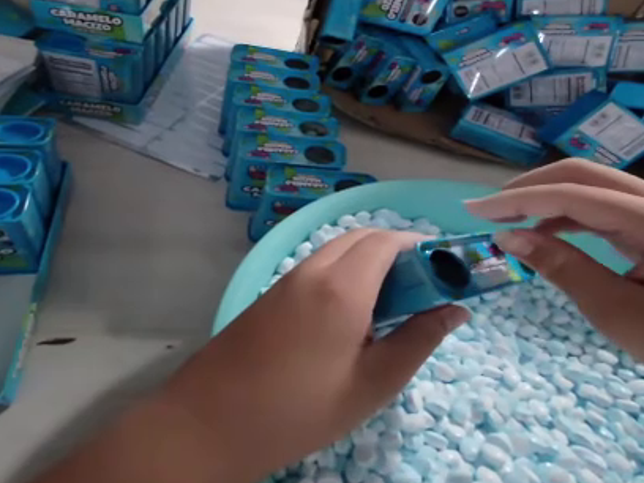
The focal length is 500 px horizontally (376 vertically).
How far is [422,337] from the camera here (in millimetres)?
235

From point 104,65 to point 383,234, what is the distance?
313 millimetres

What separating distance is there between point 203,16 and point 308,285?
2.137ft

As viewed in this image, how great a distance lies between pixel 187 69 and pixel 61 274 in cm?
34.7

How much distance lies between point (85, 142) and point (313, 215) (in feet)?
0.87

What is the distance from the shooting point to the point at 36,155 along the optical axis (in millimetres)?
310

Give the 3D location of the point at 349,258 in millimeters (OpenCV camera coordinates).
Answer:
(12, 8, 223)

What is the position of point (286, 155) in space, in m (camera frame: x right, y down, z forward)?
(-0.026, -0.084, 0.361)

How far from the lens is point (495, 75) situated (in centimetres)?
50.0

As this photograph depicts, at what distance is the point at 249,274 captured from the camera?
0.28m

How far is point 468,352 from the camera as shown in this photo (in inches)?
13.19

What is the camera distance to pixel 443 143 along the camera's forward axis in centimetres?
51.8

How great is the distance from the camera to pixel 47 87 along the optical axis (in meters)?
0.42

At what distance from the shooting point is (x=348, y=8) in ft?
1.37

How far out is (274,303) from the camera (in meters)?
0.22

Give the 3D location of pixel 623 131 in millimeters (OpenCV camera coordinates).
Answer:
(301, -145, 485)
